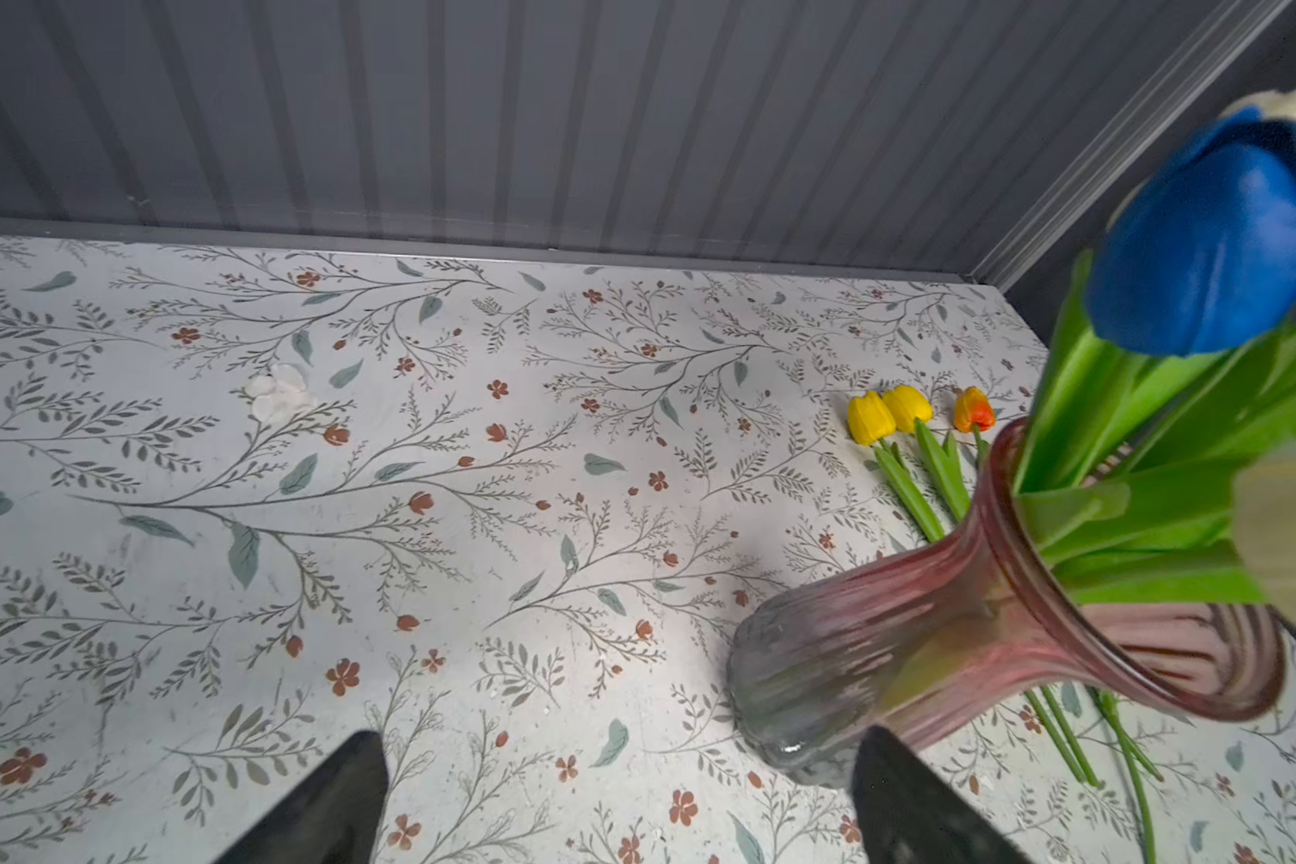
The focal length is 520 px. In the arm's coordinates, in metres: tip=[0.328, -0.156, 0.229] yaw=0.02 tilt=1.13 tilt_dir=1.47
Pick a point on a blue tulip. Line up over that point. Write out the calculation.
Blue tulip: pixel (1220, 236)
Spot straight below the gripper: (510, 832)
Error right in the picture ≈ 0.100 m
Error up in the picture ≈ 0.075 m
Picture right, in the arm's axes = (cos(yaw), sin(yaw)) = (cos(0.02), sin(0.02)) = (1.000, 0.020)
Picture up, in the arm's axes = (-sin(yaw), cos(yaw)) = (-0.020, 1.000)
Move = error right * picture right + error up * picture up = 0.100 * (1.000, 0.020) + 0.075 * (-0.020, 1.000) = (0.099, 0.077) m
Goal = tip + move = (0.328, -0.156) + (0.099, 0.077) = (0.427, -0.079) m
Length of the move = sqrt(0.099^2 + 0.077^2) = 0.125 m
Lined up already (within 0.02 m)? 0.125 >= 0.02, so no
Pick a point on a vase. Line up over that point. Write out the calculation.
Vase: pixel (912, 640)
Spot straight below the gripper: (510, 832)
Error right in the picture ≈ 0.142 m
Error up in the picture ≈ 0.055 m
Picture right, in the arm's axes = (cos(yaw), sin(yaw)) = (cos(0.02), sin(0.02)) = (1.000, 0.020)
Picture up, in the arm's axes = (-sin(yaw), cos(yaw)) = (-0.020, 1.000)
Move = error right * picture right + error up * picture up = 0.142 * (1.000, 0.020) + 0.055 * (-0.020, 1.000) = (0.141, 0.058) m
Goal = tip + move = (0.328, -0.156) + (0.141, 0.058) = (0.469, -0.098) m
Length of the move = sqrt(0.141^2 + 0.058^2) = 0.152 m
Lined up already (within 0.02 m)? 0.152 >= 0.02, so no
